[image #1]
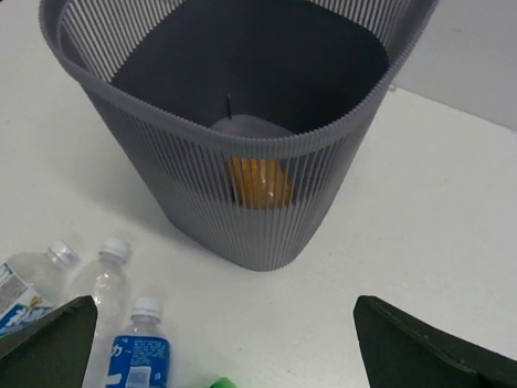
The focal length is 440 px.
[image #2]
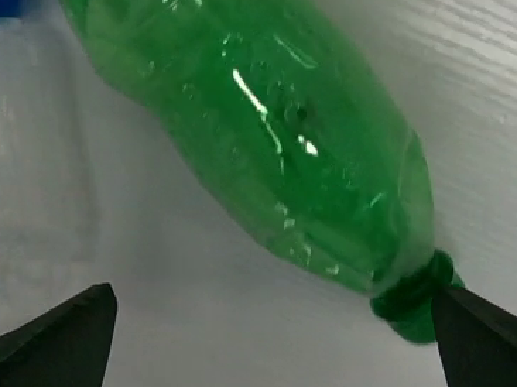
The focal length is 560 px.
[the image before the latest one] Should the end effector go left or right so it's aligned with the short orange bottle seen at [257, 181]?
Right, judging by the image.
